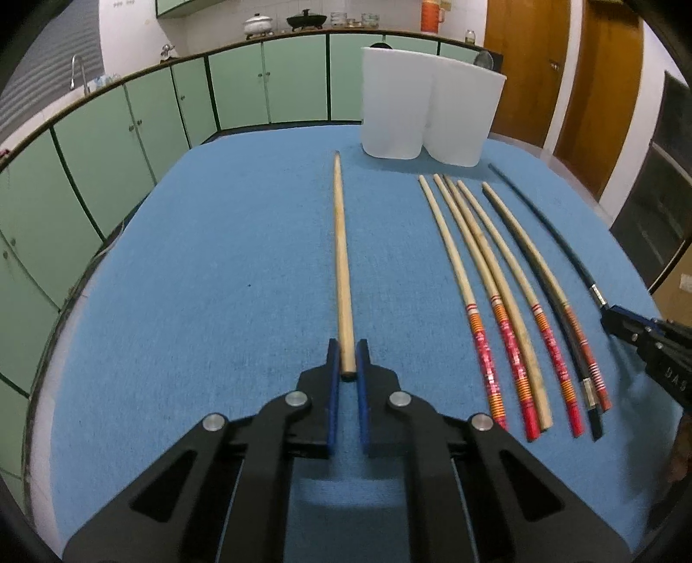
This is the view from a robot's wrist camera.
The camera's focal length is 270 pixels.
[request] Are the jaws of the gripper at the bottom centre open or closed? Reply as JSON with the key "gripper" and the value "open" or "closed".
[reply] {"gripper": "open"}
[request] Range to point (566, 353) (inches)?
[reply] approx. 5 inches
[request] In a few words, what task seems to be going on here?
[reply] sorting chopsticks and sticks
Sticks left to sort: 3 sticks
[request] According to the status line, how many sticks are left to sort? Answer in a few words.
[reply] 3 sticks
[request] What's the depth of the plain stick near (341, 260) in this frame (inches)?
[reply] approx. 6 inches
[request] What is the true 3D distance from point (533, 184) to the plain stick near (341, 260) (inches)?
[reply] approx. 11 inches
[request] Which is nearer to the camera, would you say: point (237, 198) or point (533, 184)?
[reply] point (237, 198)
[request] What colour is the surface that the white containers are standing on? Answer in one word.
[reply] blue
